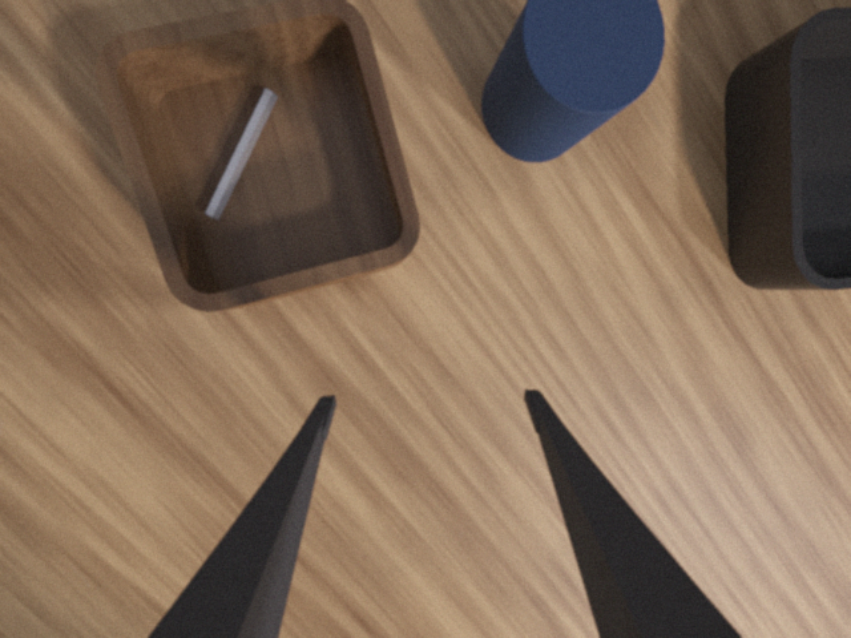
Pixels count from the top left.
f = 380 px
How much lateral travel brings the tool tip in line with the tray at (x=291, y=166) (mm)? 60 left
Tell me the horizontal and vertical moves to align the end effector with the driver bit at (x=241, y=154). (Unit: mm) 79 left / 73 up
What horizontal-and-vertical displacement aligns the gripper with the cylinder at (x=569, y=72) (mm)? 49 right / 102 up
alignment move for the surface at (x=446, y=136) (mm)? 9 right / 79 up
